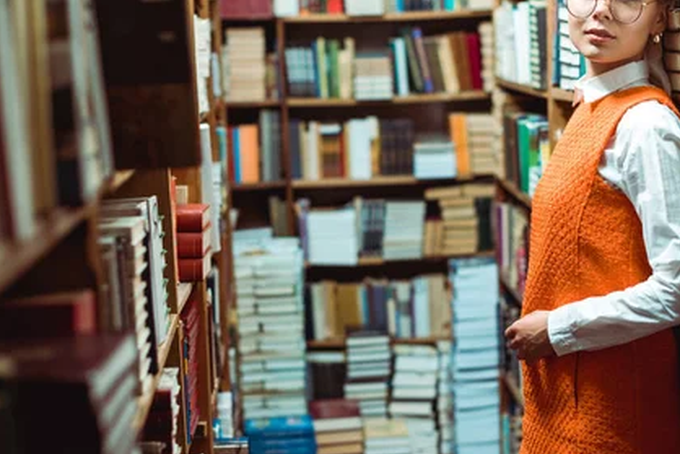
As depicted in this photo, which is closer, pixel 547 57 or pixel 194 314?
pixel 194 314

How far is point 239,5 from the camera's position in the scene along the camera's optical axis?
4723 mm

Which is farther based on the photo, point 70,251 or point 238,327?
point 238,327

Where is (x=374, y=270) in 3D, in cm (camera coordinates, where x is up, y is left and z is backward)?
(-21, -17, -523)

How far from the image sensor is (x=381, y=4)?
479cm

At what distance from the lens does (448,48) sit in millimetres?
4848

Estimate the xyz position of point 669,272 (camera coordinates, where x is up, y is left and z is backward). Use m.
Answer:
(-0.09, -0.62, -2.03)

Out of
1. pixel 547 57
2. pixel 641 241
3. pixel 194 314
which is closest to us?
pixel 641 241

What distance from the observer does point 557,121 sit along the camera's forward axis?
3.22m

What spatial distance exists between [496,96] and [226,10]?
1234 millimetres

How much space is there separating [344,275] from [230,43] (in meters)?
1.23

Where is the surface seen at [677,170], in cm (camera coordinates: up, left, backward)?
(11, -64, -202)

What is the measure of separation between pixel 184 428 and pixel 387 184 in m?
3.03

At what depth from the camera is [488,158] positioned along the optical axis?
15.9 feet

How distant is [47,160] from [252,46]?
146 inches

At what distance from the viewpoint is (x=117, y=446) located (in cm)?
124

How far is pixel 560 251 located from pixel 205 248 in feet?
2.89

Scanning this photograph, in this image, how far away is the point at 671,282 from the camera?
6.67 ft

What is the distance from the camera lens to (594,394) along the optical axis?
220cm

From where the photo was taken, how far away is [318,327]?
4.89 metres

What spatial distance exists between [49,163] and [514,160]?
120 inches

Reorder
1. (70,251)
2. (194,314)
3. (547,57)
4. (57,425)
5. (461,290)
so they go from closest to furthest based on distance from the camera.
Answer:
(57,425), (70,251), (194,314), (547,57), (461,290)

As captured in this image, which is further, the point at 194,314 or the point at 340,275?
the point at 340,275
